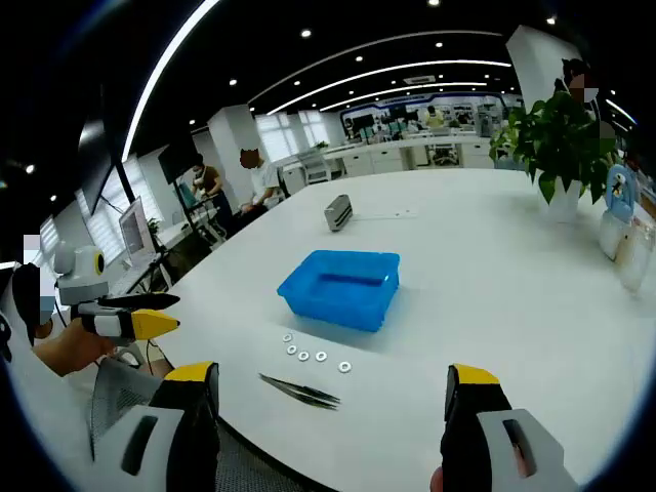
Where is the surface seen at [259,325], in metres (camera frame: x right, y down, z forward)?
(-0.140, 0.130, 0.397)

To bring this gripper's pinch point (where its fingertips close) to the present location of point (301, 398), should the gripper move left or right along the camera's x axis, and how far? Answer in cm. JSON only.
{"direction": "left", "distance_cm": 4.2}

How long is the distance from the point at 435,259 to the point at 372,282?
15.9cm

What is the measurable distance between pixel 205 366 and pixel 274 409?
20.3 cm

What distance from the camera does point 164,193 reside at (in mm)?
3086

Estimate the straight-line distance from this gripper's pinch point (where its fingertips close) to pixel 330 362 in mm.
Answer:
180

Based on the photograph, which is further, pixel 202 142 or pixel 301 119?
pixel 301 119

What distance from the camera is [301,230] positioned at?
838 mm

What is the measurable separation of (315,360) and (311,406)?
77 mm

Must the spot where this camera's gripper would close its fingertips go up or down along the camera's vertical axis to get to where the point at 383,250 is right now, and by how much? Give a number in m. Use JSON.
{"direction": "up", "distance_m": 0.084}

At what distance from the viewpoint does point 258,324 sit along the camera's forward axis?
400mm

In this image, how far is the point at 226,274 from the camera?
66.3cm

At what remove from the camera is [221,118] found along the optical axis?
297.3cm

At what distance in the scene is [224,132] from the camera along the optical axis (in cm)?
310.5

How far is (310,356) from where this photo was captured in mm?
303

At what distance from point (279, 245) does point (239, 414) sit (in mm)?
594

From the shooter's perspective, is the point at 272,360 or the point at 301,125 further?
the point at 301,125

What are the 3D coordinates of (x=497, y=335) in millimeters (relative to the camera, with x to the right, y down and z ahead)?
(237, 108, 226)

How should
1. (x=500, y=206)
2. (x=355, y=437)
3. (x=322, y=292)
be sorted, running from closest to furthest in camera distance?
(x=355, y=437) → (x=322, y=292) → (x=500, y=206)

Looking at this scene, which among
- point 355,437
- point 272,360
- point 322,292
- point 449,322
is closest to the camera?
point 355,437

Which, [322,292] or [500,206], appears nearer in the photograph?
[322,292]

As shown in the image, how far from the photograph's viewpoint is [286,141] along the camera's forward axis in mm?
4819

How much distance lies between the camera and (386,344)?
0.287 meters

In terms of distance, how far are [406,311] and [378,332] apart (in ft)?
0.204

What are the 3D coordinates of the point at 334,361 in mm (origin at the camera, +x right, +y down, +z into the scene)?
(5, 145, 285)

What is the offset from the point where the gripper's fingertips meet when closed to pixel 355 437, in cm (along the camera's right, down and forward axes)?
(2.3, 13.3, 5.2)

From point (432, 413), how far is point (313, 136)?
20.996 feet
